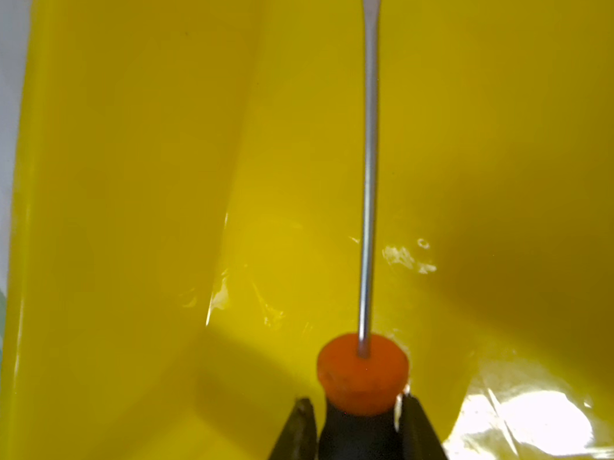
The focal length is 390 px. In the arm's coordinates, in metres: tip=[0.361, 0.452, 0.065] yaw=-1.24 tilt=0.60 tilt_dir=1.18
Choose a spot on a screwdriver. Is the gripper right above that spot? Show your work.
Screwdriver: pixel (364, 363)
Spot straight below the gripper: (351, 416)
Offset right in the image ≈ 0.004 m
Offset up in the image ≈ 0.015 m
Image right, in the arm's axes = (cos(yaw), sin(yaw)) = (cos(-1.24), sin(-1.24)) = (0.325, -0.946)
Image up, in the arm's axes = (-sin(yaw), cos(yaw)) = (0.946, 0.325)
Move = offset right × image right + offset up × image up = 0.004 × (0.325, -0.946) + 0.015 × (0.946, 0.325) = (0.015, 0.001) m
Goal = tip + move = (0.361, 0.452) + (0.015, 0.001) = (0.376, 0.453) m
Length of the move = √(0.015² + 0.001²) = 0.015 m
Lined up (within 0.02 m)? 0.015 < 0.02, so yes
